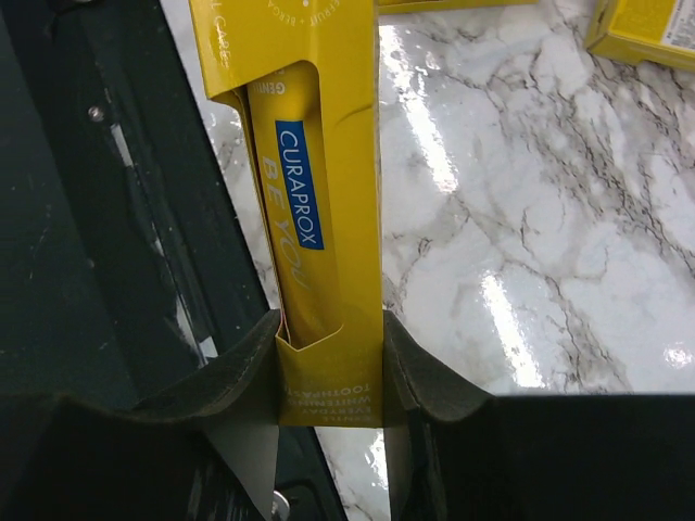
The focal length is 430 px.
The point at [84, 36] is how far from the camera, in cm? 33.7 cm
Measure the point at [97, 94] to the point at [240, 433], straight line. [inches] 13.9 in
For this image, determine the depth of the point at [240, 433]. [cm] 8.2 cm
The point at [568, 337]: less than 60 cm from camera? Yep
